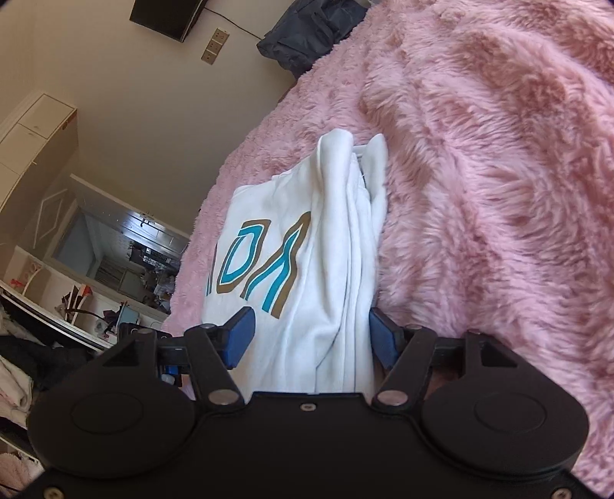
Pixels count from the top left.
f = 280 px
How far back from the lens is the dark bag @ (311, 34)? about 1.057 metres
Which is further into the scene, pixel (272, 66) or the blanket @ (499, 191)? pixel (272, 66)
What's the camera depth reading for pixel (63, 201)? about 2.489 metres
